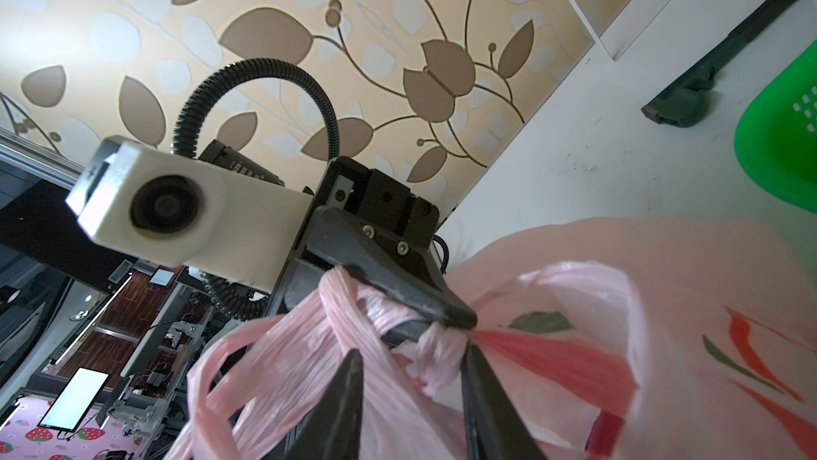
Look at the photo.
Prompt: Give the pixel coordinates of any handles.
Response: (343, 303)

